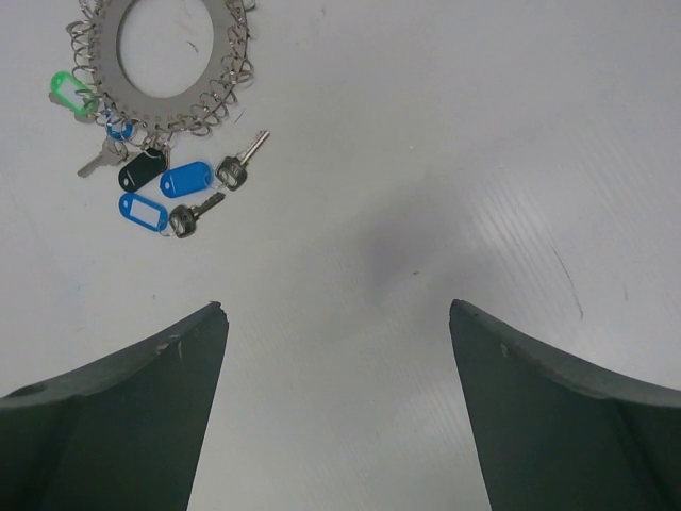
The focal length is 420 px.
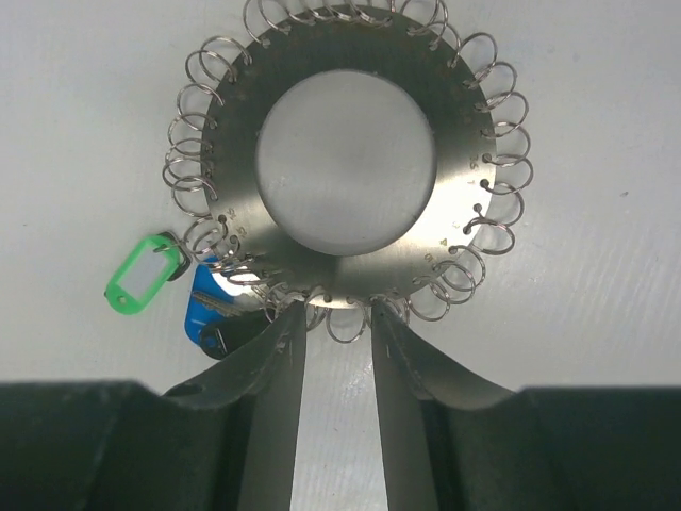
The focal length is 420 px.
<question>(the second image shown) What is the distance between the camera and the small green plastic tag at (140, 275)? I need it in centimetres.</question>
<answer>It's about 21.6 centimeters away.</answer>
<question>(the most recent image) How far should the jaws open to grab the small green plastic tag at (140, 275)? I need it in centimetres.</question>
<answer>I'd estimate 2.3 centimeters.</answer>
